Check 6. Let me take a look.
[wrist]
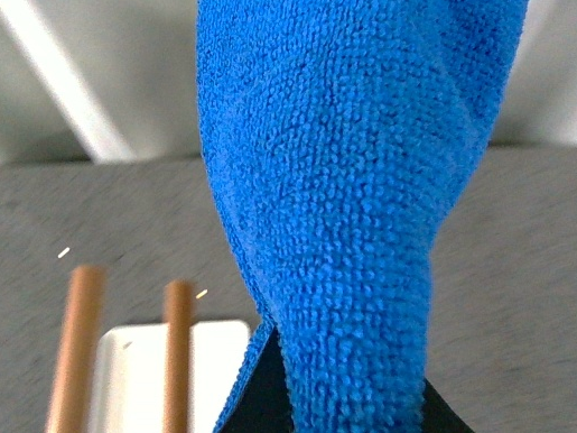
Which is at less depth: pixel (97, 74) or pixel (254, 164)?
The closer one is pixel (254, 164).
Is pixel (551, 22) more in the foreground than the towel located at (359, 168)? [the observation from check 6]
No.
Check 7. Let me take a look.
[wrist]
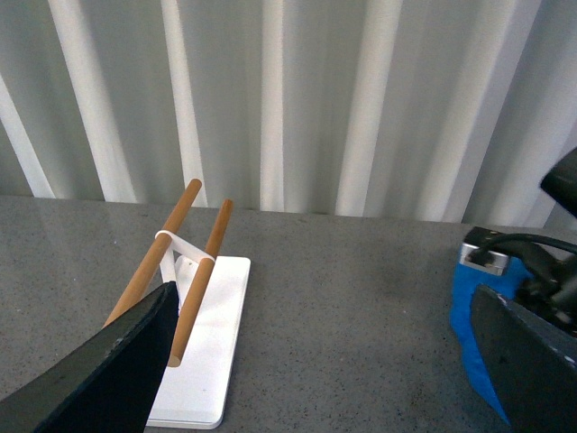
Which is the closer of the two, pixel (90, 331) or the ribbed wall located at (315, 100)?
Closer: pixel (90, 331)
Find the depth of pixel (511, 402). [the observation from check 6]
Roughly 33 cm.
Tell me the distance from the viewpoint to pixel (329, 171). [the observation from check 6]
About 7 cm.
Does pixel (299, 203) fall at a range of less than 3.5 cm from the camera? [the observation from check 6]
No.
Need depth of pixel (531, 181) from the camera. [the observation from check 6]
44 cm, roughly.
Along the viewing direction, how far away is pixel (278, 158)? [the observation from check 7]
Estimated at 62 cm.
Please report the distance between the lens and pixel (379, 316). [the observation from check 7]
Pixel (379, 316) sits about 47 cm away.
